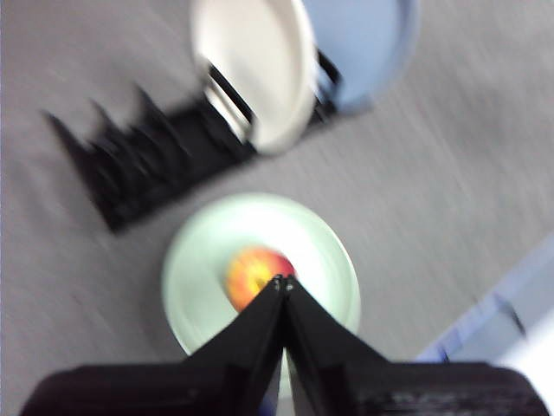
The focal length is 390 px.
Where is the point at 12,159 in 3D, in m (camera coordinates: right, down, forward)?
(-0.333, -0.060, 0.485)

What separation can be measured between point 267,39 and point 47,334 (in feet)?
1.276

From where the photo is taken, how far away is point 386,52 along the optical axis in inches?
19.68

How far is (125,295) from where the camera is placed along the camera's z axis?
16.45 inches

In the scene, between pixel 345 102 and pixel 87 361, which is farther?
pixel 345 102

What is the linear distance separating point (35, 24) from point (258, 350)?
719 mm

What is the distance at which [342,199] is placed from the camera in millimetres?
507

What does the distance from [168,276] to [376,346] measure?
232mm

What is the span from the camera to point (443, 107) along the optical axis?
0.607 metres

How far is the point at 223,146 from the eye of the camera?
1.676 feet

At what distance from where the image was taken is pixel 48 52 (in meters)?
0.583

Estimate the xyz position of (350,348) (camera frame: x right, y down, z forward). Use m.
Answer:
(0.014, 0.030, 0.084)

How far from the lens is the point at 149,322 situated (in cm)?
40.8

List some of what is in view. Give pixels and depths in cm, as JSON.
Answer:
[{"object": "plate", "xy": [321, 252], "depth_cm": 45.0}, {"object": "apple", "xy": [254, 270], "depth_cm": 38.6}]

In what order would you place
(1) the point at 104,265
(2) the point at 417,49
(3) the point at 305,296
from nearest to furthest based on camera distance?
(3) the point at 305,296, (1) the point at 104,265, (2) the point at 417,49

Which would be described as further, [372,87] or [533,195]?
[533,195]

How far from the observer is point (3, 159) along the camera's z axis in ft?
1.585

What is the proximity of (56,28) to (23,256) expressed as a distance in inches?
15.14
